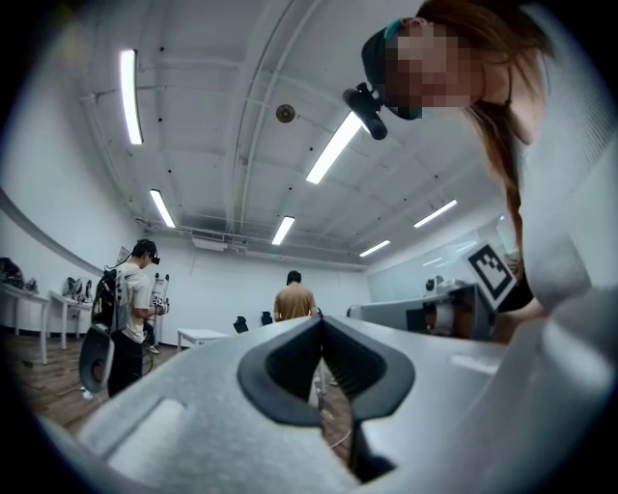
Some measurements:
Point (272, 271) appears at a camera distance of 3942mm.
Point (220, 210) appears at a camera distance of 2973mm.
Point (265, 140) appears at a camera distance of 1852mm.
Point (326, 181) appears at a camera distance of 2760mm.
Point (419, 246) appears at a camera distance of 3778mm.
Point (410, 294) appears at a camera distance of 3666mm.
